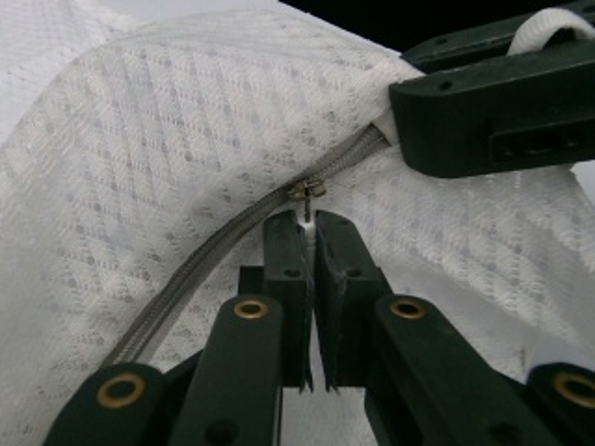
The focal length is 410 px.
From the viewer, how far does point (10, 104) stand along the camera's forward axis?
17.9 cm

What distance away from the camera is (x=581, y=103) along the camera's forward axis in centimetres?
9.9

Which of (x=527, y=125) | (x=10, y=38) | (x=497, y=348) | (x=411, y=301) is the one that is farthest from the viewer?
(x=10, y=38)

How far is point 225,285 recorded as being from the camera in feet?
0.382

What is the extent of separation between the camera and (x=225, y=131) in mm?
105

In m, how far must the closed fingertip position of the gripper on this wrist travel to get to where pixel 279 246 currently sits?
0.027

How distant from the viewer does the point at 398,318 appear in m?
0.067

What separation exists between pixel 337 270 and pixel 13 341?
7.4cm

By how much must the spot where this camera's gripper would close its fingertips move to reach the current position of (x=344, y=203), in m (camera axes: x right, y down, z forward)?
(0.014, -0.014, 0.011)

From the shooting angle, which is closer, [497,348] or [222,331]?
[222,331]

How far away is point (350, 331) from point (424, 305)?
0.014m

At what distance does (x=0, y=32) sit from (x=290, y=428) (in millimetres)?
255

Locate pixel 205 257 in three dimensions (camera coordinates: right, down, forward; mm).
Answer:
(-24, 9, 104)

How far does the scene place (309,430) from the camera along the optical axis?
4.58 inches

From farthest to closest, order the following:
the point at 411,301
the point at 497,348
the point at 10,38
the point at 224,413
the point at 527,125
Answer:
the point at 10,38 → the point at 497,348 → the point at 527,125 → the point at 411,301 → the point at 224,413

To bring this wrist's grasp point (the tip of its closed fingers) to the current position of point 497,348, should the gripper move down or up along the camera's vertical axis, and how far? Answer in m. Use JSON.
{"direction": "down", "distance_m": 0.034}

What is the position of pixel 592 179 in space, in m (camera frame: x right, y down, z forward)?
(0.143, -0.021, 0.208)

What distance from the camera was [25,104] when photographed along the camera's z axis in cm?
18.1

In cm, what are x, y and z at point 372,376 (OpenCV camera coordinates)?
(1.3, 2.8, 7.4)

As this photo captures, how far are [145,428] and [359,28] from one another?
0.982 ft

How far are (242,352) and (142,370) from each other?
1.5 centimetres

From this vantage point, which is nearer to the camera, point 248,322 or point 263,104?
point 248,322

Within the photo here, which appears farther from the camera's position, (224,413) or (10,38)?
(10,38)

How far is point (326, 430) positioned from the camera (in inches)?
4.58

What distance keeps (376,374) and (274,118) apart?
6.8 centimetres

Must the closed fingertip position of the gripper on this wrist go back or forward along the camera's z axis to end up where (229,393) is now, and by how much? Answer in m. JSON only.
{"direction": "back", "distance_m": 0.062}

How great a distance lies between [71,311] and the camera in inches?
3.45
